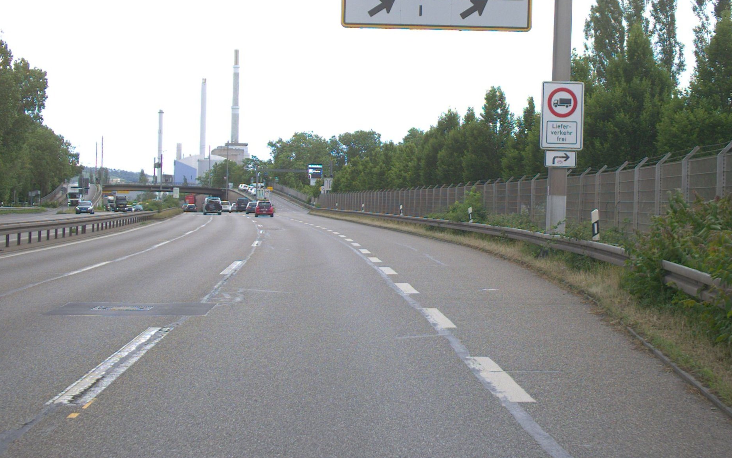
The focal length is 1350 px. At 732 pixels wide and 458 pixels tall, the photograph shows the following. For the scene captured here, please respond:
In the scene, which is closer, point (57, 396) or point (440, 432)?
point (440, 432)

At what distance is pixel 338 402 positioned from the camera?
1018 cm

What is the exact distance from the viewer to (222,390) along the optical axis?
10927mm

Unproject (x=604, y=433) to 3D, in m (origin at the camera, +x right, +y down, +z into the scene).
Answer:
(1.56, 1.33, 8.79)

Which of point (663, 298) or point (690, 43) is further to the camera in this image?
point (690, 43)

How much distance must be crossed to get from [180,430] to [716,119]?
26405mm

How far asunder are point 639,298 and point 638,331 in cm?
333

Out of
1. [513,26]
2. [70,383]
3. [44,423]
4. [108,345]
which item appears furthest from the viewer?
[513,26]

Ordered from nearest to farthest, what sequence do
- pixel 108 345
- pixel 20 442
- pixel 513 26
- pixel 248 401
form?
1. pixel 20 442
2. pixel 248 401
3. pixel 108 345
4. pixel 513 26

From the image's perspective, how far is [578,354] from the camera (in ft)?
43.7

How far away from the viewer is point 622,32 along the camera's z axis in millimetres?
79708

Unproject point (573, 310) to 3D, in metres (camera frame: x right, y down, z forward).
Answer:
(2.87, 1.12, 18.61)

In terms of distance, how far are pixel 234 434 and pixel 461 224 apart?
4537 cm

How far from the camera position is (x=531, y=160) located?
57284 mm

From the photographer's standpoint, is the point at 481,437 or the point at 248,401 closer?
the point at 481,437

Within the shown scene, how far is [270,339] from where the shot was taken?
14741 millimetres

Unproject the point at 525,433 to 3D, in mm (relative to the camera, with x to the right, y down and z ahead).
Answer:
(1055, 1341, 8920)

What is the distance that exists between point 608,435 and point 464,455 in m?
1.21

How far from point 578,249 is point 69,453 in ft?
70.2

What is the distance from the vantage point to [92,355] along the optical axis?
13360mm

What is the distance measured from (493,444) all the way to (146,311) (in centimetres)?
1049

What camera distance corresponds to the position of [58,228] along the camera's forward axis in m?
49.4

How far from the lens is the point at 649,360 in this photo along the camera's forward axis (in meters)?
12.9
